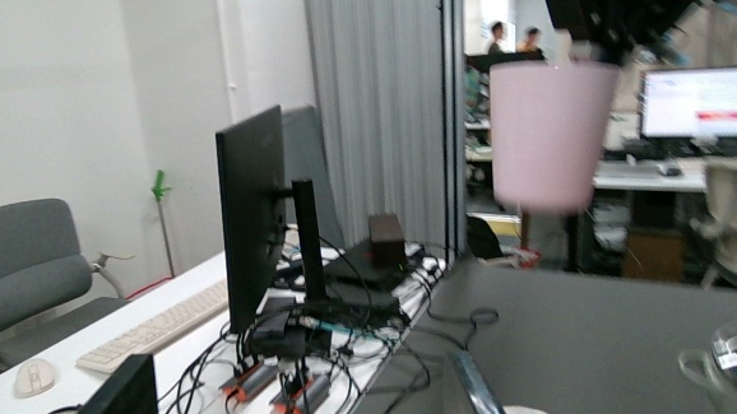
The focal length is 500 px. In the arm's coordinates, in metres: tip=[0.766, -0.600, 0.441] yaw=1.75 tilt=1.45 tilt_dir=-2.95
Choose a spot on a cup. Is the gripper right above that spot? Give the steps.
Cup: pixel (550, 134)
Spot straight below the gripper: below the picture
Gap right in the picture: about 0.155 m
Gap up in the picture: about 0.171 m
Picture right, in the arm's axes = (cos(yaw), sin(yaw)) = (cos(1.75), sin(1.75)) = (-0.178, 0.984)
Picture up, in the arm's axes = (-sin(yaw), cos(yaw)) = (-0.984, -0.178)
Move = gap right * picture right + gap up * picture up = 0.155 * (-0.178, 0.984) + 0.171 * (-0.984, -0.178) = (-0.196, 0.122) m
Goal = tip + move = (0.766, -0.600) + (-0.196, 0.122) = (0.570, -0.478) m
Distance to move = sqrt((-0.196)^2 + 0.122^2) = 0.231 m
Lined up (within 0.02 m)? 0.231 >= 0.02, so no
